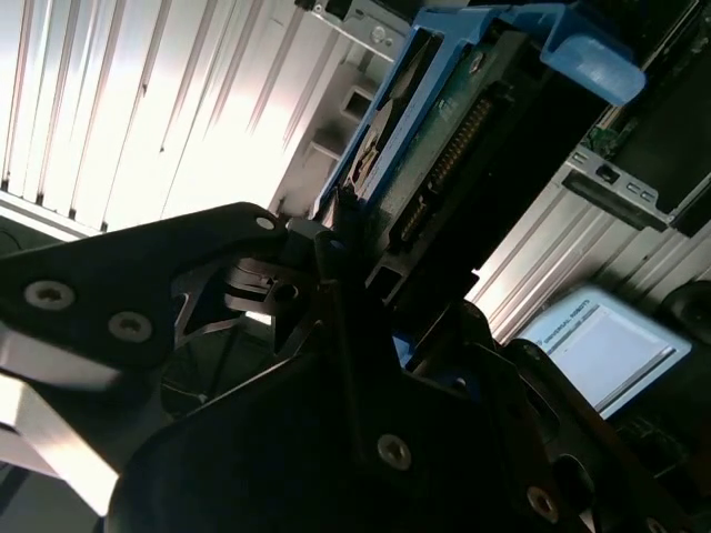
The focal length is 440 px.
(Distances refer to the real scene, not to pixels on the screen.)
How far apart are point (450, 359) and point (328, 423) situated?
0.159 feet

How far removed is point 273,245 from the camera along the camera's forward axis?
4.33 inches

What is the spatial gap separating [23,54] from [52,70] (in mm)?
29

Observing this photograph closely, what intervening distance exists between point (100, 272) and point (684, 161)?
456 millimetres

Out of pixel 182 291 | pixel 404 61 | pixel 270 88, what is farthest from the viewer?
pixel 270 88

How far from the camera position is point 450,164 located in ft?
0.356

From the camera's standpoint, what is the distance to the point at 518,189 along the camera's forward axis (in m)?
0.105

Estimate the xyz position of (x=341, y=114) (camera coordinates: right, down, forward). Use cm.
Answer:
(-1.3, -16.3, 47.9)

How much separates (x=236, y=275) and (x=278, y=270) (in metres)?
0.011

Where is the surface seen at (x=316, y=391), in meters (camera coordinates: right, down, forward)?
(-0.006, 0.022, 0.075)

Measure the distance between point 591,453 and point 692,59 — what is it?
19.98 inches

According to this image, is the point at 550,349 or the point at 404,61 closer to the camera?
the point at 404,61

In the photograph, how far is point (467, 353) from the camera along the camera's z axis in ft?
0.340

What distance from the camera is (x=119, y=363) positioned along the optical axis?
6.4 cm

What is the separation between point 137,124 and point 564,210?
0.514 m

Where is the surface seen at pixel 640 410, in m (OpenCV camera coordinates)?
(1.158, 0.589, 1.758)

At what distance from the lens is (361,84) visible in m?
0.436

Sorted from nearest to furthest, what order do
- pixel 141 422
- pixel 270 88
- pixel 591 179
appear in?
pixel 141 422, pixel 591 179, pixel 270 88

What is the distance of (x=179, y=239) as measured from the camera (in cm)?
9.2

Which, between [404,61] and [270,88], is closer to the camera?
[404,61]

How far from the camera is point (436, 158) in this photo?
11.2 cm

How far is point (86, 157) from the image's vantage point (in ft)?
1.678

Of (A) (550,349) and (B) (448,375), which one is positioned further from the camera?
(A) (550,349)
